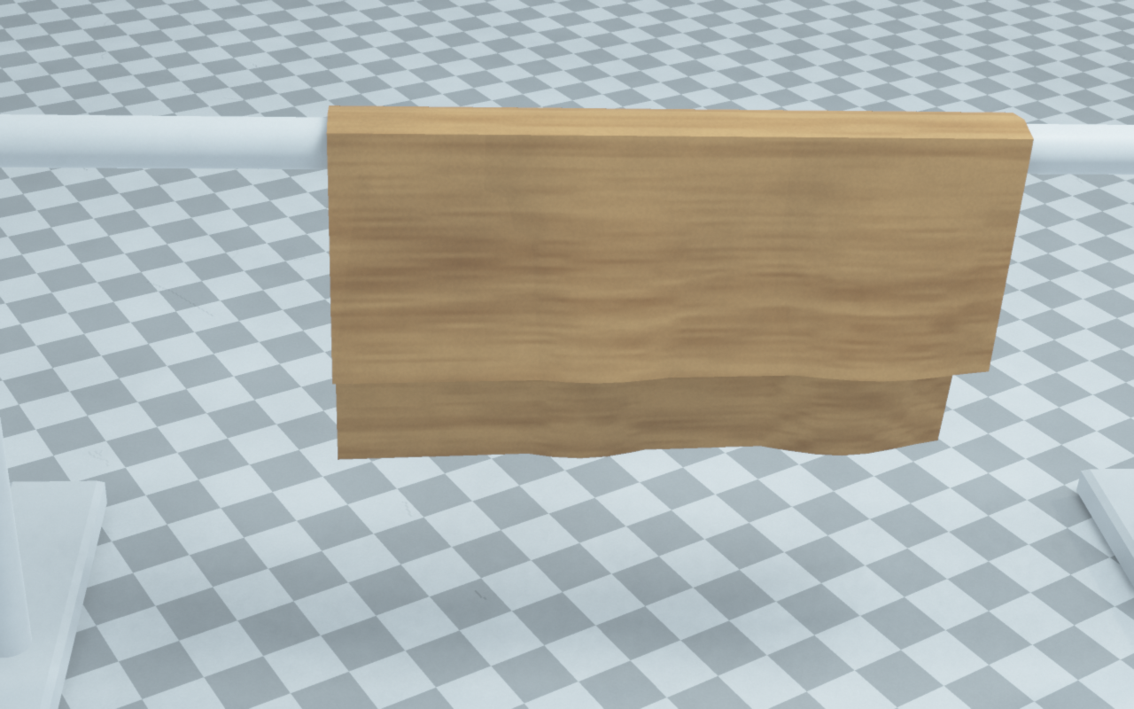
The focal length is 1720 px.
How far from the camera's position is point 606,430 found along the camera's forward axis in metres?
0.47

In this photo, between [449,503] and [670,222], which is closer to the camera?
[670,222]

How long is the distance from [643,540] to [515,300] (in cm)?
15.2

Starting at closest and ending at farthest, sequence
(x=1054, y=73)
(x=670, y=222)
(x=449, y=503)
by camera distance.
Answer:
(x=670, y=222), (x=449, y=503), (x=1054, y=73)

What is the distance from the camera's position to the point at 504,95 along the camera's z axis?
868mm

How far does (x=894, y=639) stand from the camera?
516mm

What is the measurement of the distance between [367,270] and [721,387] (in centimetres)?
11.0

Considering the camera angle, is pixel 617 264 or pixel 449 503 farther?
pixel 449 503

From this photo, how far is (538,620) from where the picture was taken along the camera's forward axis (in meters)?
0.52

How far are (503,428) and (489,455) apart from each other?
4.79 inches

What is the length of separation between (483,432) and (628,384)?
42 mm

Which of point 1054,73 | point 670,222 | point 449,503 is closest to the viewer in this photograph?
point 670,222

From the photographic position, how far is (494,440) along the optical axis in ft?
1.54

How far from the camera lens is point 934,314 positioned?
436 millimetres

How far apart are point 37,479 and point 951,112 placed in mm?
319

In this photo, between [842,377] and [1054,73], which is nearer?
[842,377]

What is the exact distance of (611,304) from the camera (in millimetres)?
425

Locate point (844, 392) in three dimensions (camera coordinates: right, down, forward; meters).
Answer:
(0.076, 0.010, 0.471)

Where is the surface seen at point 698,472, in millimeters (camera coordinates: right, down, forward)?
(45, 40, 587)

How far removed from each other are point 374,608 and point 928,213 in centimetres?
20.7

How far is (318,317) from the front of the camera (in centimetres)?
66.5

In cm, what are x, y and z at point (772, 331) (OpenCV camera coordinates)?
(5.2, -0.6, 43.6)

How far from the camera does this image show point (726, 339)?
43.6 centimetres
